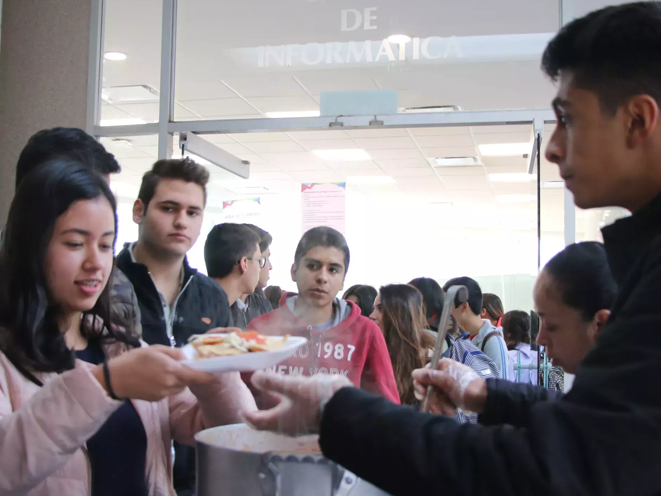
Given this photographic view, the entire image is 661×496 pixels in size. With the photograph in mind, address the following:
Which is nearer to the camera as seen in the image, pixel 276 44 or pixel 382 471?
pixel 382 471

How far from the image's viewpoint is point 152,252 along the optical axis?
2.64 meters

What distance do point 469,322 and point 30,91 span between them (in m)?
3.33

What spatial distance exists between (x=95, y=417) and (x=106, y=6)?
12.5 feet

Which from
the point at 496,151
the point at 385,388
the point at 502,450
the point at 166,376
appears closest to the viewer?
the point at 502,450

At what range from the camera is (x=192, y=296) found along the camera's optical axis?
2.64 meters

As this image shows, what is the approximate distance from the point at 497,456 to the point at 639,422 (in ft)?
0.56

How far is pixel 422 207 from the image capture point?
1286 centimetres

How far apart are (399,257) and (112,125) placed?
408 inches

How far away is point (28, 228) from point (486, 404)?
3.35 ft

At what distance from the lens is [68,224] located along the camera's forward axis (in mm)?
1440

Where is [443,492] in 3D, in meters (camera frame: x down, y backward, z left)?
(0.31, -0.87, -0.14)

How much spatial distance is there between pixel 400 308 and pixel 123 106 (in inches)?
92.2

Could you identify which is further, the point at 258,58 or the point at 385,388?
the point at 258,58

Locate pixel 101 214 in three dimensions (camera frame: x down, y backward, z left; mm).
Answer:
(-72, -1475, 493)

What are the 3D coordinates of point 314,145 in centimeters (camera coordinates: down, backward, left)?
(-100, -676, 15)

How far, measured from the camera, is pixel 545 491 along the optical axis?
32.1 inches

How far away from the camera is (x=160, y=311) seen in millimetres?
2505

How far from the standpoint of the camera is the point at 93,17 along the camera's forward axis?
4.25 meters

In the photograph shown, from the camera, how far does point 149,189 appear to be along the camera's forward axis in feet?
8.81

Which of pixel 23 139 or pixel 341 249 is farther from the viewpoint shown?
pixel 23 139

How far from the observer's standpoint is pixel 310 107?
4.26m

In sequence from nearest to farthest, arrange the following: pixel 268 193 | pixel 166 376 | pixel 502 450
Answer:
pixel 502 450 < pixel 166 376 < pixel 268 193
